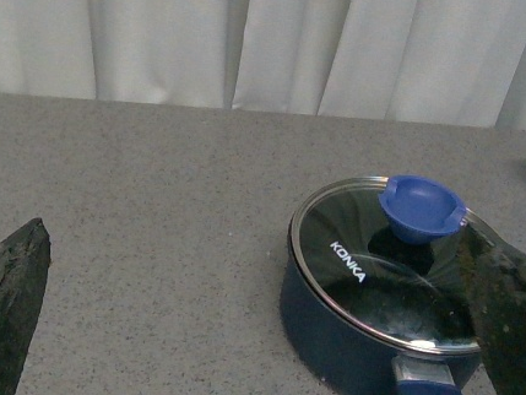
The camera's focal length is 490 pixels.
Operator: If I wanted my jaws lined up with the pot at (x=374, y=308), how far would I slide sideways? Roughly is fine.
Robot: 4 in right, approximately.
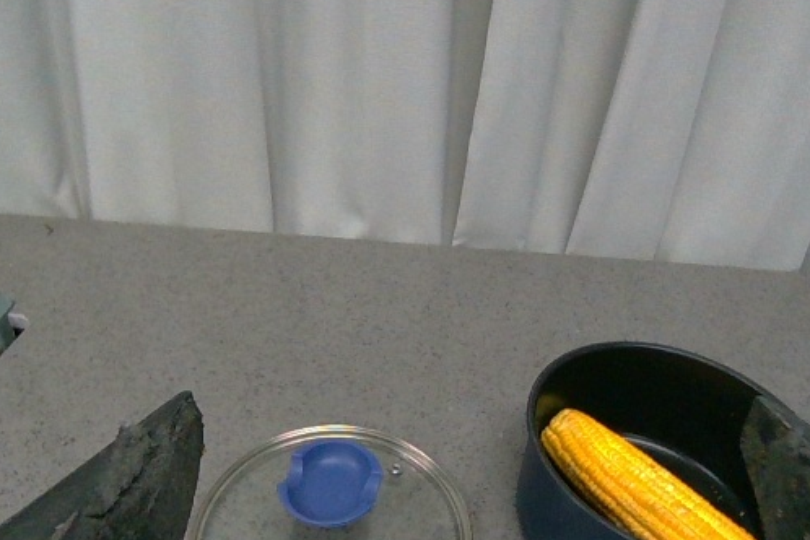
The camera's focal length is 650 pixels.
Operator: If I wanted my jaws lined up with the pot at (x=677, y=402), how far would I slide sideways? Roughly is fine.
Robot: 7 in right, approximately.
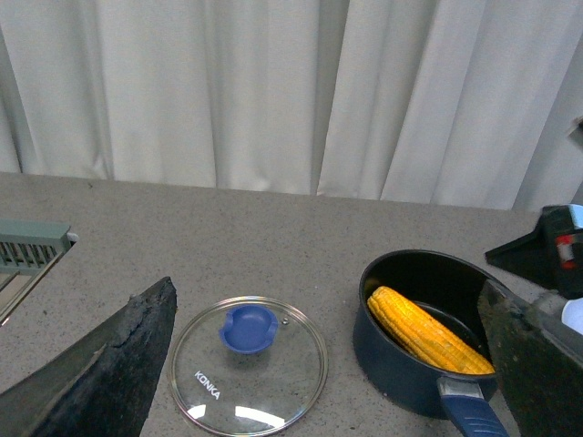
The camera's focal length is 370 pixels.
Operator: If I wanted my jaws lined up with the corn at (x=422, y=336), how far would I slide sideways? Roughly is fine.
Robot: 5 in right, approximately.
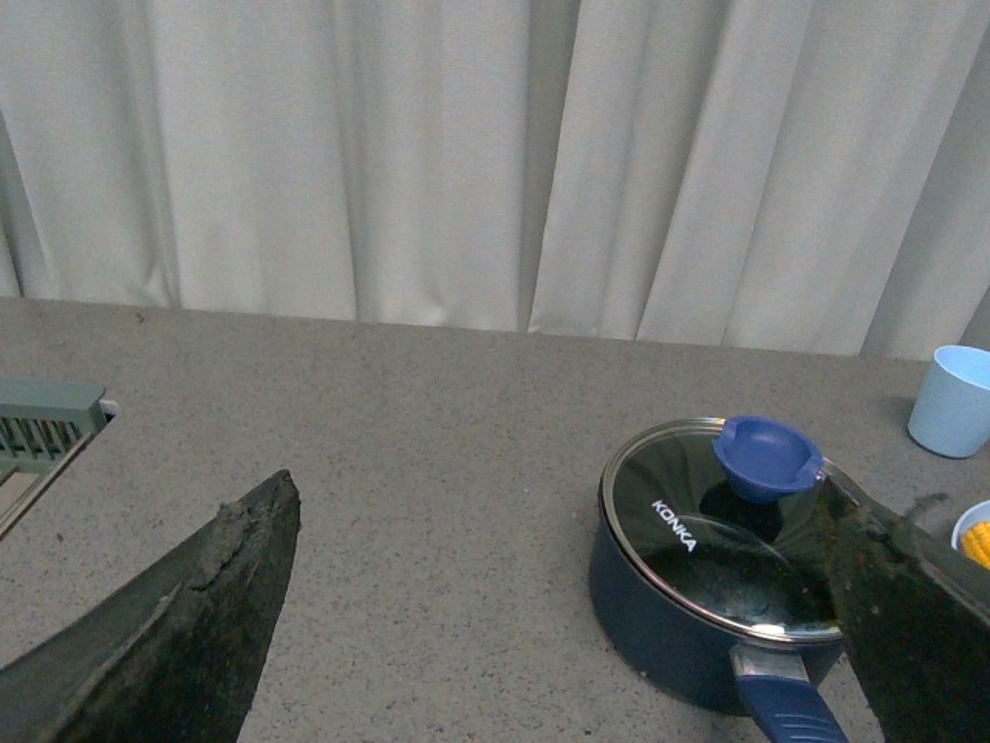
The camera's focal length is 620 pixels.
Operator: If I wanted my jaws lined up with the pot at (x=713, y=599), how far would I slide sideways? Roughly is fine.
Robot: 4 in right, approximately.
